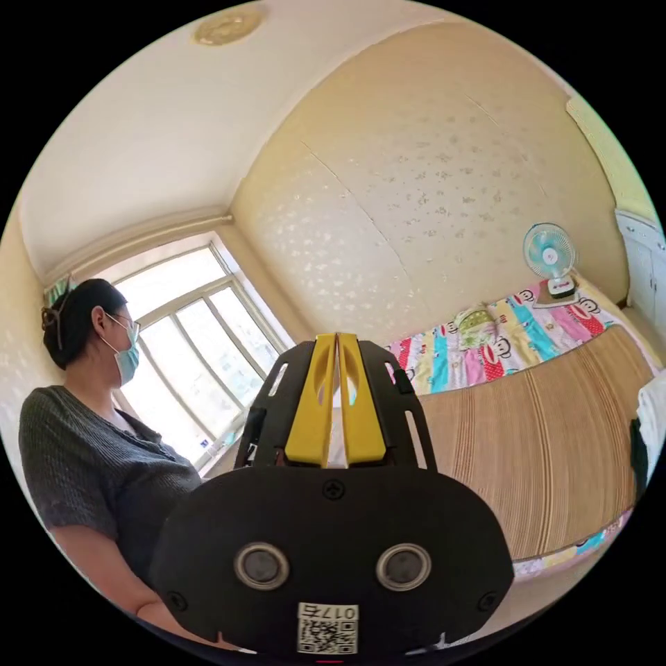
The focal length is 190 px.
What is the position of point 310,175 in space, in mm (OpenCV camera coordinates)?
(-179, -1517, 1421)

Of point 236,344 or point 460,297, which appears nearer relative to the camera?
point 460,297

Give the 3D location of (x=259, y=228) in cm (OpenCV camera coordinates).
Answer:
(-84.8, -134.3, 205.7)

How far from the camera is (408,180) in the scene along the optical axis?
108.0 centimetres

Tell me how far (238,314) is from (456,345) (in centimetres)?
227.3

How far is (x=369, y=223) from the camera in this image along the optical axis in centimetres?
142.4

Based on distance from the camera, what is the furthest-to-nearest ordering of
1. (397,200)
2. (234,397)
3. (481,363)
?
(234,397) > (397,200) > (481,363)

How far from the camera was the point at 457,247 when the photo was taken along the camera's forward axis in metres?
1.15

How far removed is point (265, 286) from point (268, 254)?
40.0cm

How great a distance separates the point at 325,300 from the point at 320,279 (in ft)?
0.77

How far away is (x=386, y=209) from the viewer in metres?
1.30

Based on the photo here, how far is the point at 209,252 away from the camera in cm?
218.1

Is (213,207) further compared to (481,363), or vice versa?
(213,207)

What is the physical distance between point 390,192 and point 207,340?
2.23 metres

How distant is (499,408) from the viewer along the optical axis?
585 mm

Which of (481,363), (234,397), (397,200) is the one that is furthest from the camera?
(234,397)

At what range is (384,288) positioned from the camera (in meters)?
1.66

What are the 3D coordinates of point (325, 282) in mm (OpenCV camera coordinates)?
(-50, -591, 1975)

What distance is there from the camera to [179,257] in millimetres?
1885

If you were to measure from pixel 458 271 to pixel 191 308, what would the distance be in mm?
2612

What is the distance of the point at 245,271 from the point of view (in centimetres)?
217.1

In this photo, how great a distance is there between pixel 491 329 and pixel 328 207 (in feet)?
5.30

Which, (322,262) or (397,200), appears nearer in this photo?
(397,200)
